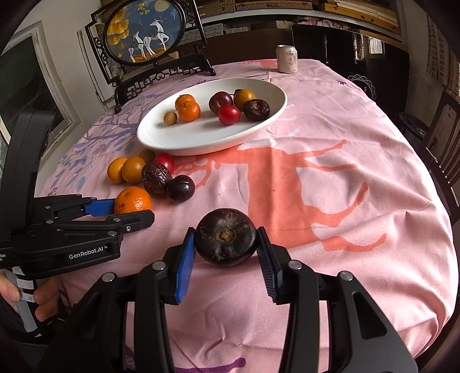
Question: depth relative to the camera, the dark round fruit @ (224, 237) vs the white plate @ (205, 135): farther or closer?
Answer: closer

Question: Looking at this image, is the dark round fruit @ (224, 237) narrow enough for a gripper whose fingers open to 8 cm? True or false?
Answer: True

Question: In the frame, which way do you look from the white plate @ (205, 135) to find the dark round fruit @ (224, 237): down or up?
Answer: down

